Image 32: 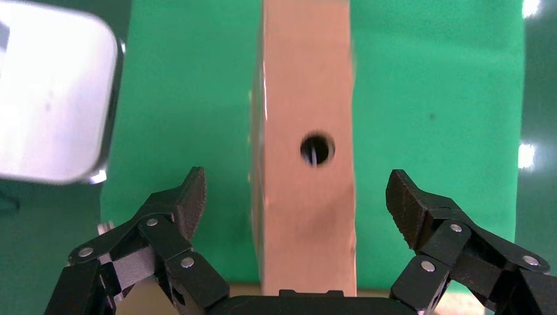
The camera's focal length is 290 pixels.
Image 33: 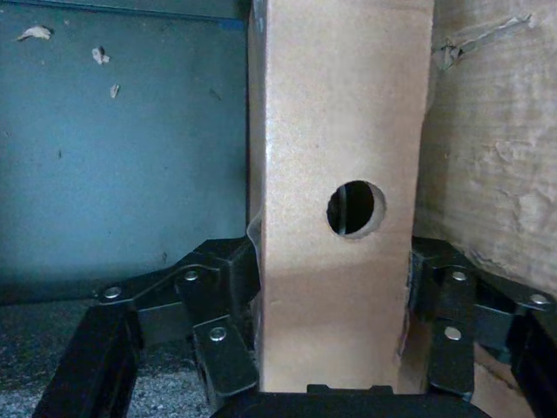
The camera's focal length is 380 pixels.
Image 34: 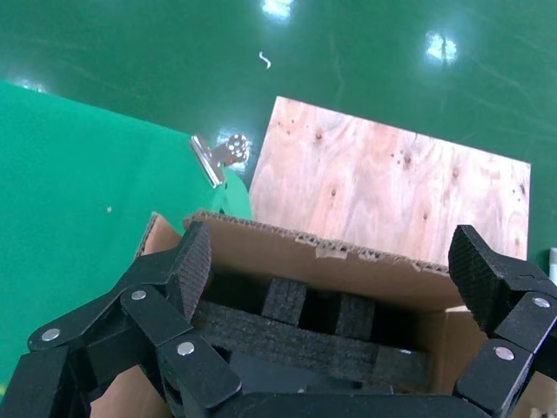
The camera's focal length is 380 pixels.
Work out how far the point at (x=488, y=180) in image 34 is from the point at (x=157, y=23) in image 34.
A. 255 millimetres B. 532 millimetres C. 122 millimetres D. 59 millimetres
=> B
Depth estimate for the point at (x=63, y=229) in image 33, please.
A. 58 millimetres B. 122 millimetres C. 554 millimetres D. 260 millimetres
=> D
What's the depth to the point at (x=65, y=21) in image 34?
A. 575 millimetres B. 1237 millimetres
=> A
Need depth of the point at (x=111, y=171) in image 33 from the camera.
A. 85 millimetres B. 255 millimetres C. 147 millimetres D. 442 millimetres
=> B
